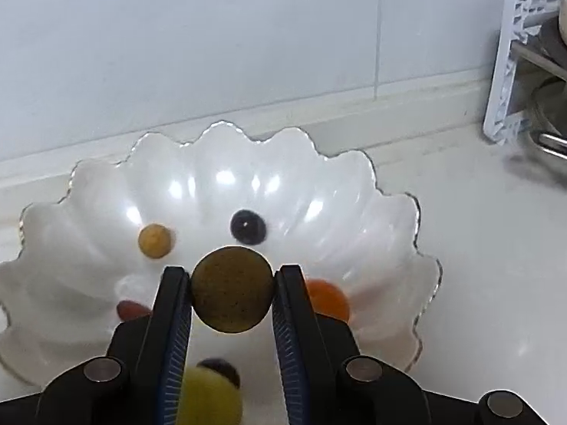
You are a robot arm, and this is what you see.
After turning the picture upside down, would the brownish-olive round fruit at x=232, y=291 end up nearer the top edge than the green fruit at x=207, y=403? Answer: no
If the brownish-olive round fruit at x=232, y=291 were picked up and set down right beside the green fruit at x=207, y=403, would it have moved mostly toward the camera or away from the camera? Answer: away from the camera
If you crop this photo a little at a time from the top edge, which of the green fruit at x=207, y=403 or the brownish-olive round fruit at x=232, y=291 gets cut off first? Answer: the brownish-olive round fruit
